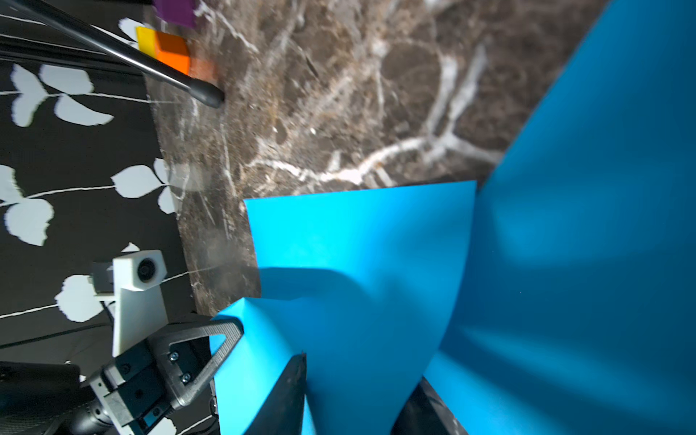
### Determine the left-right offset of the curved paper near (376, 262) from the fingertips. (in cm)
Something like 1.5 cm right.

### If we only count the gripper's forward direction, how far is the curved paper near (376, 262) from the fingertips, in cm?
Approx. 3.7 cm.

